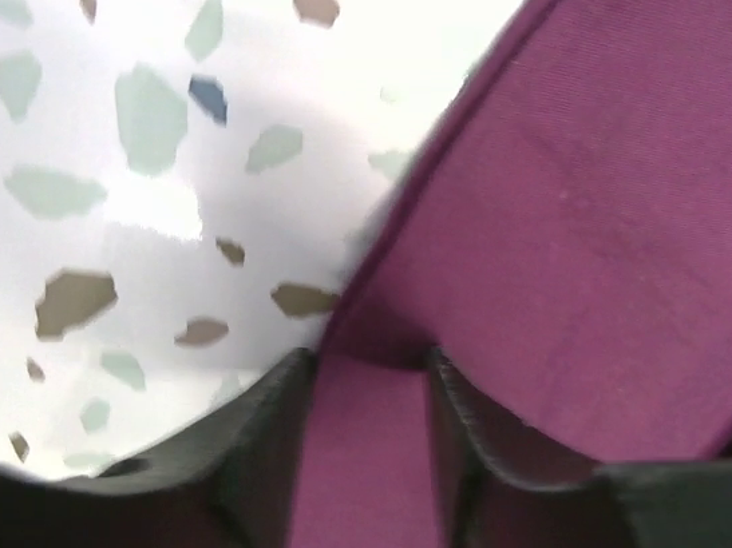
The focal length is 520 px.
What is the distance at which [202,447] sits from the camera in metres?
0.08

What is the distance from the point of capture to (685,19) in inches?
4.96

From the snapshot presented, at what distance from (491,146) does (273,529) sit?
101 millimetres

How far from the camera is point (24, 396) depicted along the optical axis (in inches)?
5.71

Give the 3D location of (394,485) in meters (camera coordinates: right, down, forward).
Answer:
(0.010, 0.072, 0.178)

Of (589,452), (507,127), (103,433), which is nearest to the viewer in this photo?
(507,127)

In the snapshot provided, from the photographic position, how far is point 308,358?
5.42 inches

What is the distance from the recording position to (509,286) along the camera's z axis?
0.501 ft

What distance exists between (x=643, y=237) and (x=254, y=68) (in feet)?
0.39

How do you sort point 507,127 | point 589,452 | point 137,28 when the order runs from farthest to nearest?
point 589,452, point 507,127, point 137,28

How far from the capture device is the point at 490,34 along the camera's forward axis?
0.12 m

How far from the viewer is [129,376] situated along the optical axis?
147 millimetres

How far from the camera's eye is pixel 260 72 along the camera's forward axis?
0.12 metres

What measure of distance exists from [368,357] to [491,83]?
0.08m

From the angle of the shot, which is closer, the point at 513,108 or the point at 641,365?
the point at 513,108

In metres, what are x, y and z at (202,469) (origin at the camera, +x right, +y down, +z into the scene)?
(-0.021, 0.026, 0.069)

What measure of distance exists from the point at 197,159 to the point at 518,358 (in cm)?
11.1

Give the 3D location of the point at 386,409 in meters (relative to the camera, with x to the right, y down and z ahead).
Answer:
(0.006, 0.043, 0.164)

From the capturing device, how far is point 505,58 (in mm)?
125

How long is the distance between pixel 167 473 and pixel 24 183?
0.09 m

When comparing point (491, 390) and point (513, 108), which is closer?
point (513, 108)

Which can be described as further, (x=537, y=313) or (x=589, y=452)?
(x=589, y=452)
